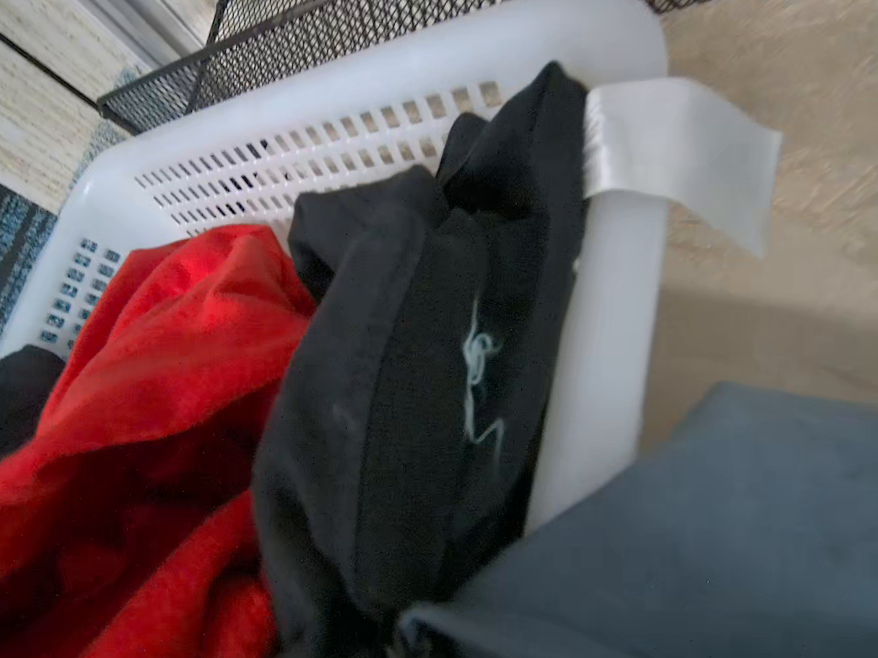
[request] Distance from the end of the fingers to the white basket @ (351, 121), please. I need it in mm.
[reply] about 168 millimetres
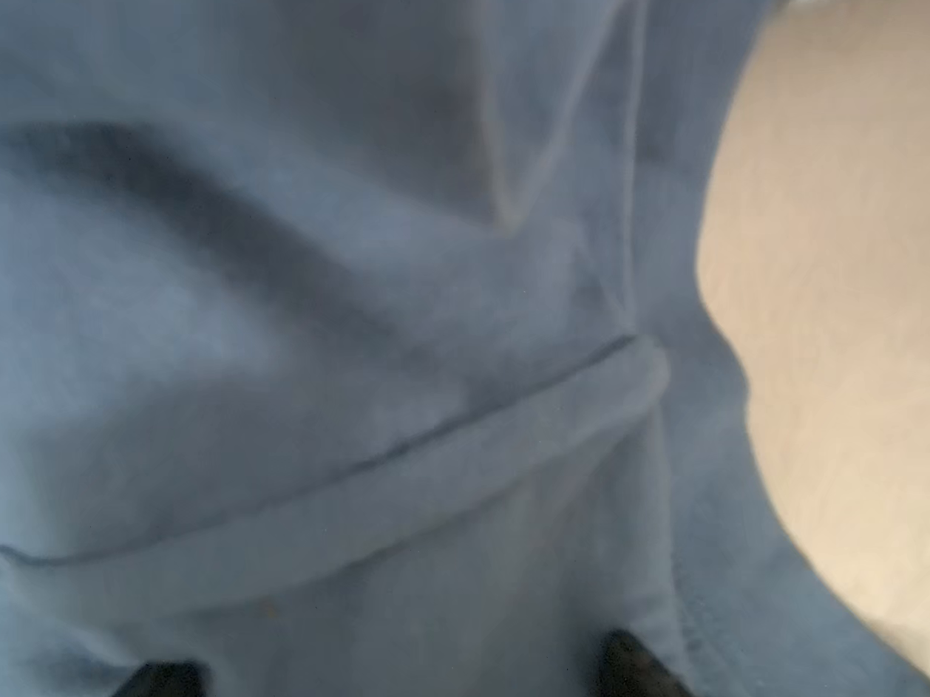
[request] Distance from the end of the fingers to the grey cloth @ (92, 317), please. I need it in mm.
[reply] about 79 millimetres
